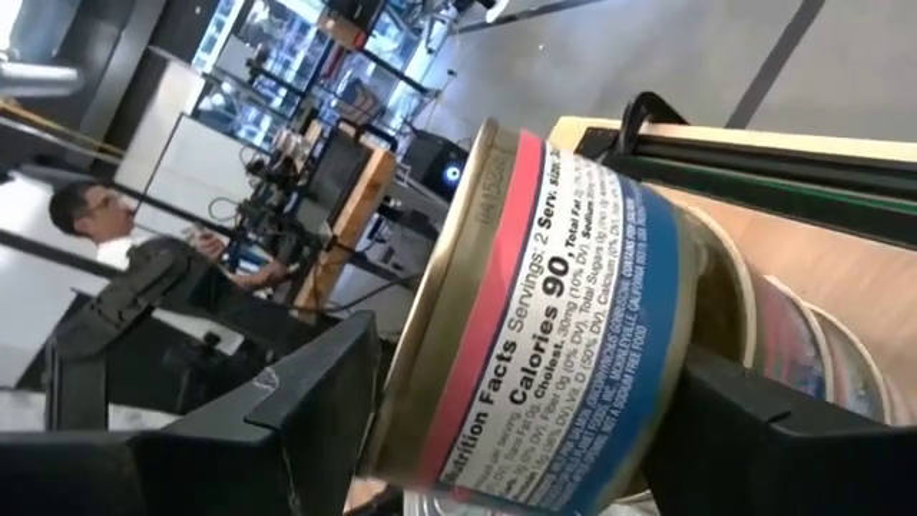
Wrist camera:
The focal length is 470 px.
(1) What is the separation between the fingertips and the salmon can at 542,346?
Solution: ~37 millimetres
